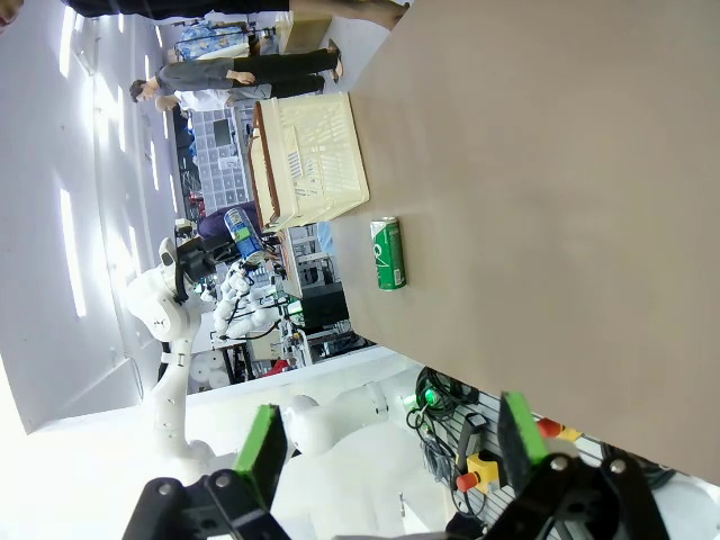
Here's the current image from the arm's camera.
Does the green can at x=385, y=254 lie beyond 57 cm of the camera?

yes

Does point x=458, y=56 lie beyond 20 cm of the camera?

yes

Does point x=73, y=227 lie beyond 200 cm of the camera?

yes

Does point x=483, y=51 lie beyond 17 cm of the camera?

yes

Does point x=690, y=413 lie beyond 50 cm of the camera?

no

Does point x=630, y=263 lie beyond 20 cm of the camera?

yes

